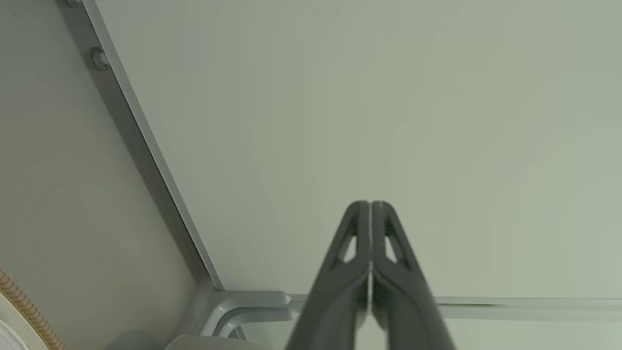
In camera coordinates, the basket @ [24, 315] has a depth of 38.6 centimeters.
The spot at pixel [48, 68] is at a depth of 59.2 centimeters.
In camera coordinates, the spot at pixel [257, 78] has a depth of 59.3 centimeters.
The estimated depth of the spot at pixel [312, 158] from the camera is 65.7 centimeters.
